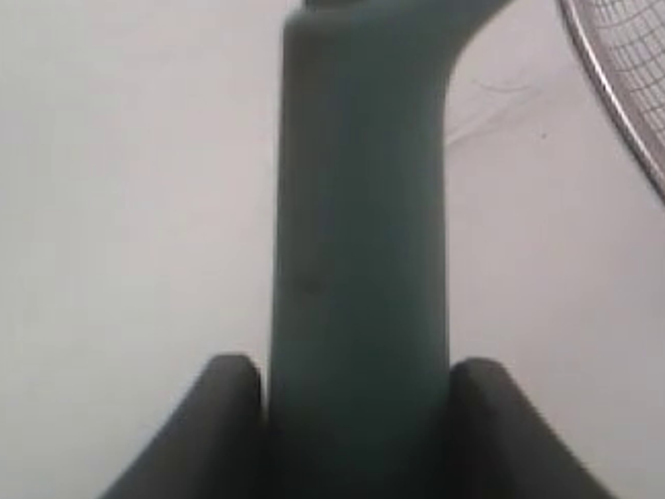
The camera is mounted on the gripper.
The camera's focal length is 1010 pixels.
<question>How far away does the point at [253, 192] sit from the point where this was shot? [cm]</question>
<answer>30.7</answer>
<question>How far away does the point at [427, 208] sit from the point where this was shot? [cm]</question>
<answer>10.7</answer>
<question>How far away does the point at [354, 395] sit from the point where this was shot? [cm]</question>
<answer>10.3</answer>
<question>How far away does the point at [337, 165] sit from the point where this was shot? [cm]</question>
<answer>10.4</answer>
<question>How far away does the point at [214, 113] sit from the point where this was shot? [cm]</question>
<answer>31.8</answer>
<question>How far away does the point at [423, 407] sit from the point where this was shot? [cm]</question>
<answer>10.5</answer>
